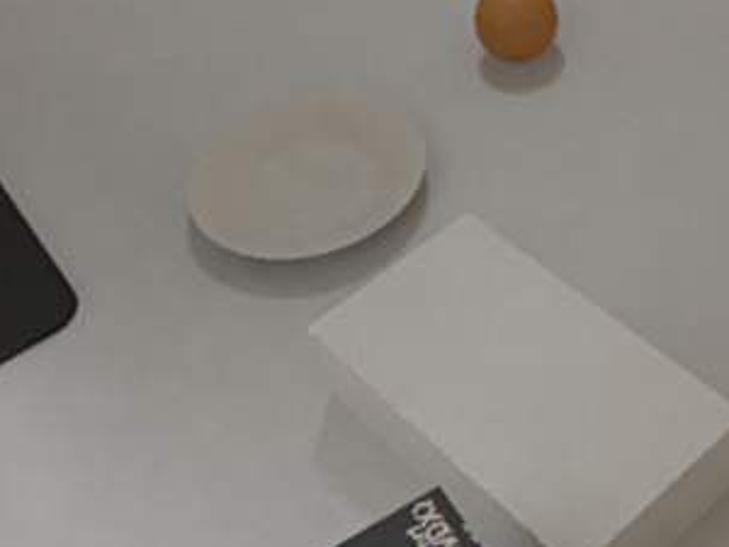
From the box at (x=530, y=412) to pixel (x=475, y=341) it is 59mm.
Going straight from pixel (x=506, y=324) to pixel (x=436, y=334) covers 41mm.
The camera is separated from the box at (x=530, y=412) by 595mm.
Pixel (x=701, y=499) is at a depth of 588mm.
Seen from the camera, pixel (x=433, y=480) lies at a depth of 639mm.
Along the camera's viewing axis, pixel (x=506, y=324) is 638mm out.
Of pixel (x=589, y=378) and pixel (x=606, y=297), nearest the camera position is pixel (x=589, y=378).
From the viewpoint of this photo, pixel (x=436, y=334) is 644mm away.
